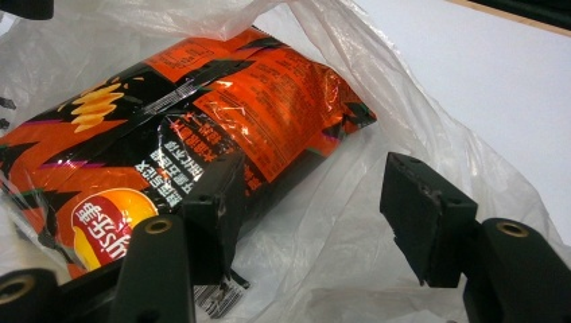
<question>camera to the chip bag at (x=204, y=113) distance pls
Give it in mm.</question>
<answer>Somewhere near 161 millimeters.</answer>
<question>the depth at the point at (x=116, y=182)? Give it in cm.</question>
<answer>About 13.7 centimeters from the camera.</answer>
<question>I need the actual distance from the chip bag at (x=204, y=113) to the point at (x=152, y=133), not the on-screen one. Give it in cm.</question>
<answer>It comes to 2.8 centimeters.</answer>
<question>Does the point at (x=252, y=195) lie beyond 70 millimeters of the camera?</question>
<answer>Yes</answer>
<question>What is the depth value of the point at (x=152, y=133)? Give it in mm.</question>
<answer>Looks like 151 millimeters.</answer>
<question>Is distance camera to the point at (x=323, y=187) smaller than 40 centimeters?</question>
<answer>Yes</answer>
